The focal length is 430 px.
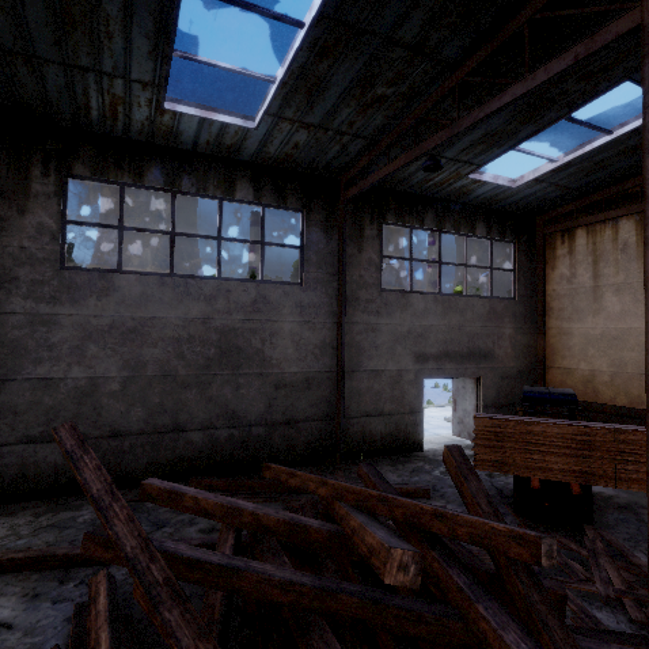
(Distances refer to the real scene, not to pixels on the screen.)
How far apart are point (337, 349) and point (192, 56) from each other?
7491 millimetres

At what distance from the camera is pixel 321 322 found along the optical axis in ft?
39.0

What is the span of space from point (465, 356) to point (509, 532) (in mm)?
10582

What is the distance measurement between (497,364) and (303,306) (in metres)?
7.30

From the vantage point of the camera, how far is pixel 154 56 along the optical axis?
745cm

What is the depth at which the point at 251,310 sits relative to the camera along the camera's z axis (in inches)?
436

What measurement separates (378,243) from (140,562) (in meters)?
10.4

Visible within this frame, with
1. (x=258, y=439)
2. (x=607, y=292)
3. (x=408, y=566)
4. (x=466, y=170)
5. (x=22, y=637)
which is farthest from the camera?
(x=607, y=292)

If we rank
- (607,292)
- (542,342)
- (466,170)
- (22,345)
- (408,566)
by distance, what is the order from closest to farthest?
(408,566) → (22,345) → (466,170) → (607,292) → (542,342)

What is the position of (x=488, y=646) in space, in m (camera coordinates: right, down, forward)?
(1.26, 2.47, 3.33)

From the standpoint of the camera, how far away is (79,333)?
9488mm

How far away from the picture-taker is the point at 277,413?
446 inches

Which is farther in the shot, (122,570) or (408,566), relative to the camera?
(122,570)

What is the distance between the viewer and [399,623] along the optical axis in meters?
3.75

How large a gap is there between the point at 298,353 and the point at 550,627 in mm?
8708

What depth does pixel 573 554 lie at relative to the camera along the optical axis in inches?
275

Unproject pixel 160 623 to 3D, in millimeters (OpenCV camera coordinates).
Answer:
(-1258, 2311, 3416)

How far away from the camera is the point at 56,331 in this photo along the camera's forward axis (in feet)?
30.6

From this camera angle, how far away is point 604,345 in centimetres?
1339

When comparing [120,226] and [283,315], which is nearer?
[120,226]

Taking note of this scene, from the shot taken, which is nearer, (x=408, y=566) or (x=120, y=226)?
(x=408, y=566)

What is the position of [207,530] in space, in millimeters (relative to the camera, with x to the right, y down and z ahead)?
(-2074, 3652, 7817)

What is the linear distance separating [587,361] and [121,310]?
45.2 ft
